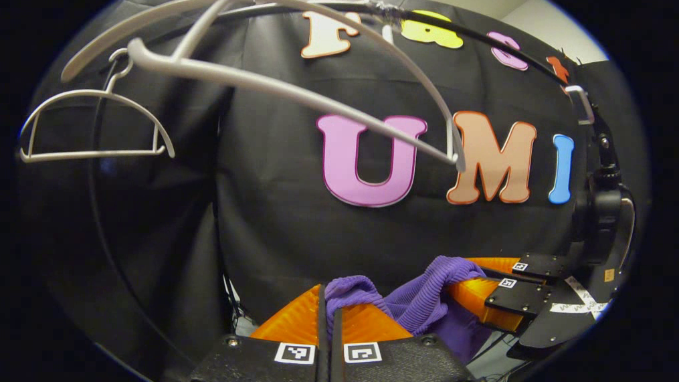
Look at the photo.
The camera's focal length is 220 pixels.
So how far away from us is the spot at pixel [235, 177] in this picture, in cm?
Approximately 63.9 cm.
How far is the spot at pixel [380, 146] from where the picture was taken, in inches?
Somewhere near 23.4 in.
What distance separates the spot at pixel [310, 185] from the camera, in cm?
Roughly 61.7 cm from the viewpoint.
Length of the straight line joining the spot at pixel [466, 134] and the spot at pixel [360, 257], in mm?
Straight line: 505 mm.
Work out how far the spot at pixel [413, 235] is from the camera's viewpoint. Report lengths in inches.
23.4 in, roughly.
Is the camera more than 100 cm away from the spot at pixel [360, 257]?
Nope.
